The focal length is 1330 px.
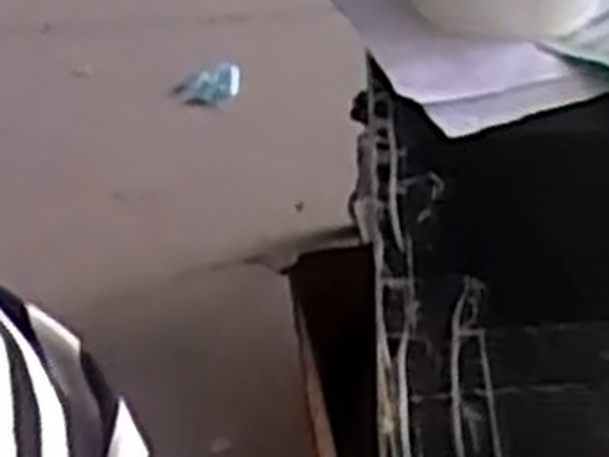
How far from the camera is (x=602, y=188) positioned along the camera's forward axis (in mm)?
709

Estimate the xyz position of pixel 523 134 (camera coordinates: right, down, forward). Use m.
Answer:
(0.122, -0.052, 0.732)

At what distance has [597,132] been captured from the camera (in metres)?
0.722

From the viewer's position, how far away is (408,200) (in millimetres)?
710

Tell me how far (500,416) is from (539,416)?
1.8 cm

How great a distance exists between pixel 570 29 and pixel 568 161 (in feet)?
0.347

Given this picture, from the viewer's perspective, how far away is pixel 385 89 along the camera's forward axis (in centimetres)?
77.7

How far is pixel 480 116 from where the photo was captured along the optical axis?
29.66 inches

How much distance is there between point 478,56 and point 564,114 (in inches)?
3.06

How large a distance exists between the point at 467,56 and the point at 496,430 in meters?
0.283

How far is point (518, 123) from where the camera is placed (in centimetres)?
73.6

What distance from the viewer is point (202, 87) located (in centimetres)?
226.0

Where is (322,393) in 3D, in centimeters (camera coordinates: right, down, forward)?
(1.7, 14.4, 118.4)

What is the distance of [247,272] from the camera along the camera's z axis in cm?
200.8

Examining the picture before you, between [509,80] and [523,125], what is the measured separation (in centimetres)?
4.2

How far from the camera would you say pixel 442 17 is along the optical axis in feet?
2.770

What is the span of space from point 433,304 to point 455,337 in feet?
0.125

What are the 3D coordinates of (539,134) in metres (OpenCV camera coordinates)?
(0.130, -0.052, 0.729)
